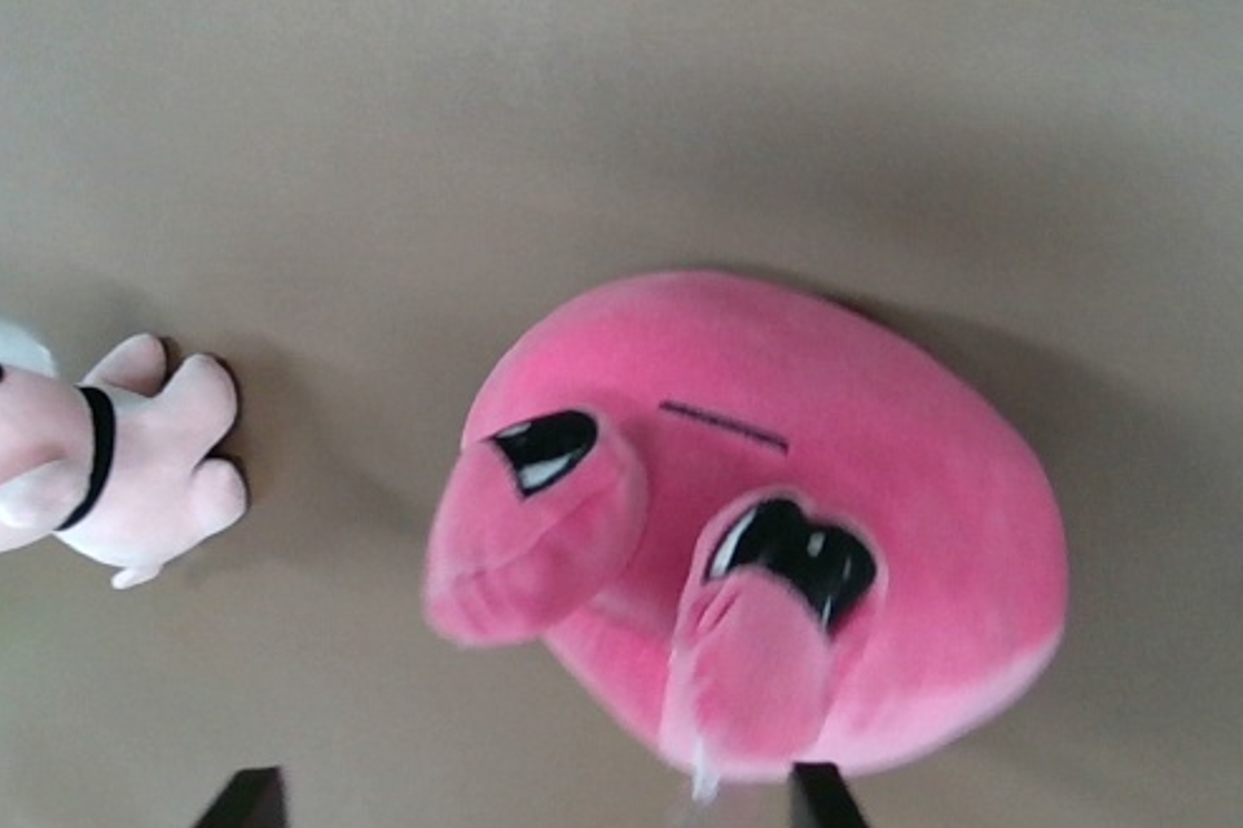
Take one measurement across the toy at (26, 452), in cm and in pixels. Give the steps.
Physical span ≈ 9.1 cm
Endpoints: (11, 547), (43, 348)
Apparent span = √((43 - 11)² + (547 - 348)²) = 202 px
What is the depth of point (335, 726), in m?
0.55
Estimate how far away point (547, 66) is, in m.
0.39
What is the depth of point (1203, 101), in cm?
28.5
